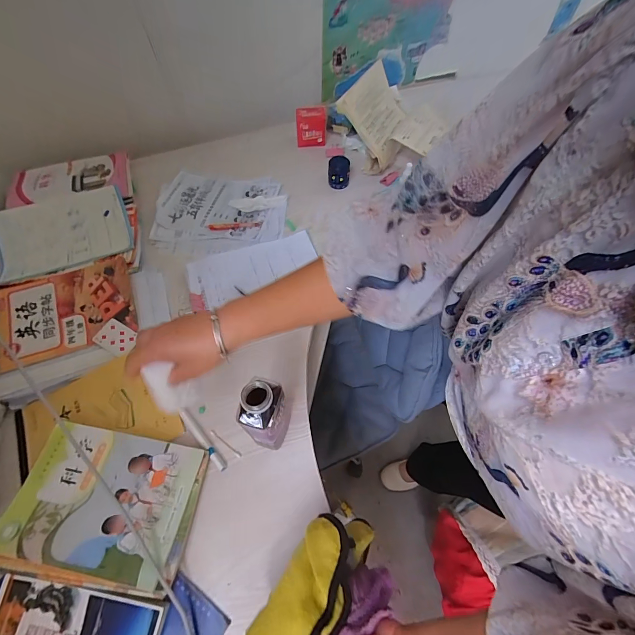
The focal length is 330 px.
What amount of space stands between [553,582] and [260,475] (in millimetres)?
394

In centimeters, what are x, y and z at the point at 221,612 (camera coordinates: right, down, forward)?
(-13.2, 40.7, 45.4)

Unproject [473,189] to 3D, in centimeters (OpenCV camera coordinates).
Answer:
(13.1, -10.7, 27.6)

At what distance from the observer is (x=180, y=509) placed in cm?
50.0

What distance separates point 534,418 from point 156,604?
0.528 m

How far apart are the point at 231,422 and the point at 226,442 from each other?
33mm

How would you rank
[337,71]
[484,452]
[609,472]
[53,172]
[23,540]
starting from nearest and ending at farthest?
[609,472] < [484,452] < [23,540] < [53,172] < [337,71]

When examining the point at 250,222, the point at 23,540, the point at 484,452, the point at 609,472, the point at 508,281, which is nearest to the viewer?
the point at 609,472

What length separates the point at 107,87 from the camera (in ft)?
3.212

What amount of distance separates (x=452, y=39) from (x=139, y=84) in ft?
3.313

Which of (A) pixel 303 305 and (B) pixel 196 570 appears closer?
(A) pixel 303 305

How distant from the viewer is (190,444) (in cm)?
56.0

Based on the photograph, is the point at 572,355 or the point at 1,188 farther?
the point at 1,188

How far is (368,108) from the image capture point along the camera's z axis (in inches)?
32.46

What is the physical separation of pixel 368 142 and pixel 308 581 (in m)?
0.892

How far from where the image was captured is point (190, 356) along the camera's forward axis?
36.5 centimetres

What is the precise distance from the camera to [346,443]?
807 millimetres

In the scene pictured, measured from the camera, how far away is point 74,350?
2.122ft

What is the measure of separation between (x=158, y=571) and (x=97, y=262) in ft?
2.005

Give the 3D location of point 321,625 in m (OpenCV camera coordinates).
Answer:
(0.004, 0.334, 0.356)

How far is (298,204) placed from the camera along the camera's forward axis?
849 mm

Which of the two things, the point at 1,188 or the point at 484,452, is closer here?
the point at 484,452

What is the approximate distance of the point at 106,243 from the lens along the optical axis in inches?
30.78
